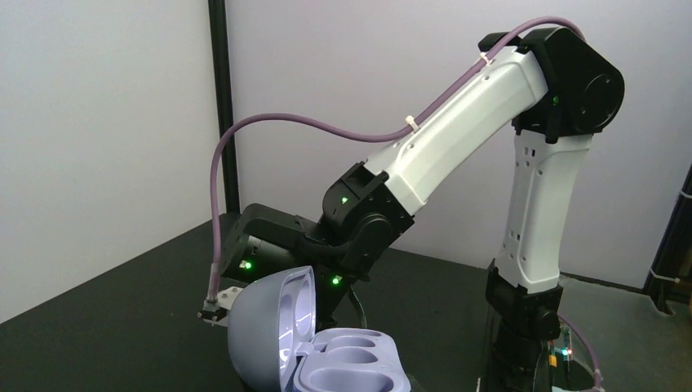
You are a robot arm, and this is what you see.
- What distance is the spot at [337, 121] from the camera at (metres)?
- That's 0.854 m.
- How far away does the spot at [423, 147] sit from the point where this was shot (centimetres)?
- I'd estimate 31.9 cm.
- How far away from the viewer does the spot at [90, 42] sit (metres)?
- Approximately 0.630 m.
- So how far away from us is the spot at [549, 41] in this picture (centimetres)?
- 29.8 cm from the camera.
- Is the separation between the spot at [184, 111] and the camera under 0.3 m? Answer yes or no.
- no
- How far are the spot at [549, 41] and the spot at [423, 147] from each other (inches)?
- My estimate is 5.4 in.
